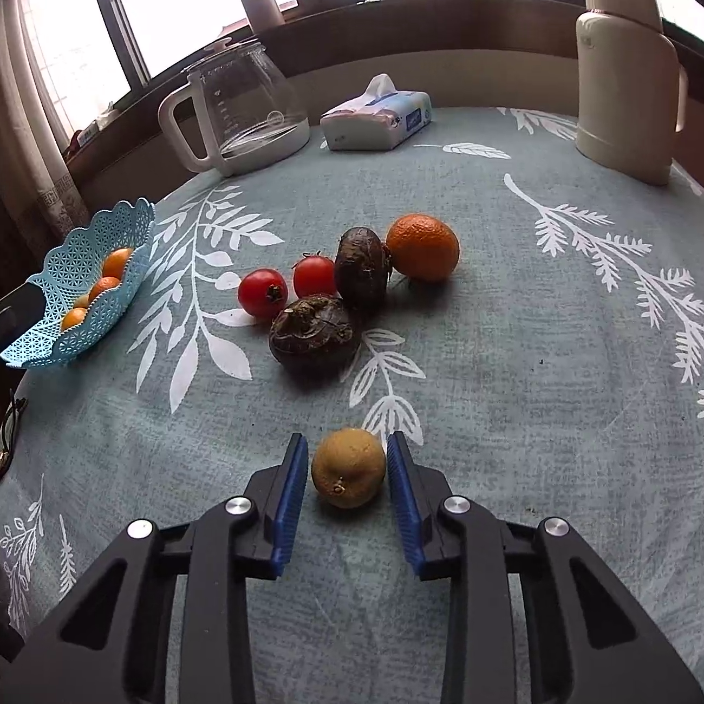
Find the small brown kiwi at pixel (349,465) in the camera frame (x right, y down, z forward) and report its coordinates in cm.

[0.0, 3.6, 10.7]

